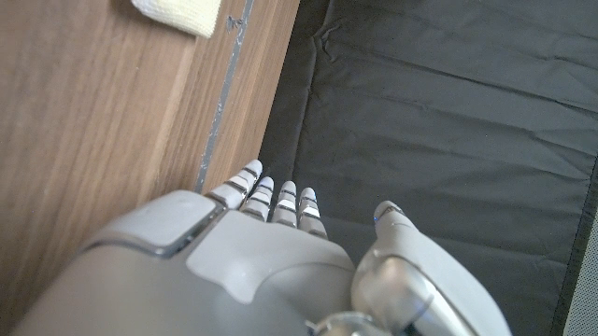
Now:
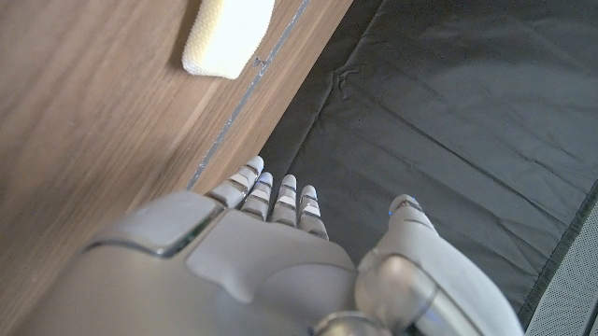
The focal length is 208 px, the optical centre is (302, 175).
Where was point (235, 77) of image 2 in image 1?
[210, 34]
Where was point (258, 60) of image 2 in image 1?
[231, 20]
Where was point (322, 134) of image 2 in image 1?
[321, 106]
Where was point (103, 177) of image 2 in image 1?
[74, 194]
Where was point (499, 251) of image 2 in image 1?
[542, 166]
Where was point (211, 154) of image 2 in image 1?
[210, 151]
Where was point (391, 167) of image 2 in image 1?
[402, 116]
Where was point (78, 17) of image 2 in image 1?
out of view
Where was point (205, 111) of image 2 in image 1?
[186, 91]
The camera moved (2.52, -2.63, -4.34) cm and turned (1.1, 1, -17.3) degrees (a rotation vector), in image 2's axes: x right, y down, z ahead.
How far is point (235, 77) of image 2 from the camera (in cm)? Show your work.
Match in image 1: (210, 34)
Lens distortion: small, but non-square pixels can throw off triangulation
Depth ≈ 20.1 cm
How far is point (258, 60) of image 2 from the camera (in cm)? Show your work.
Match in image 1: (231, 20)
Lens distortion: small, but non-square pixels can throw off triangulation
Depth ≈ 26.3 cm
